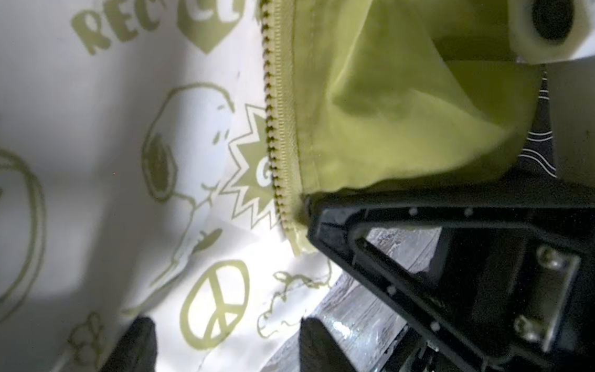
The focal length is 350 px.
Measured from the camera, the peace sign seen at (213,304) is 0.120 meters away.
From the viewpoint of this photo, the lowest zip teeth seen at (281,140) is 0.115 meters away.
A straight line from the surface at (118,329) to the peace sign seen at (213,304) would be 0.034 meters long.
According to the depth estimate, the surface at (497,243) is 0.131 meters from the camera.
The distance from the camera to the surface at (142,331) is 0.081 meters.
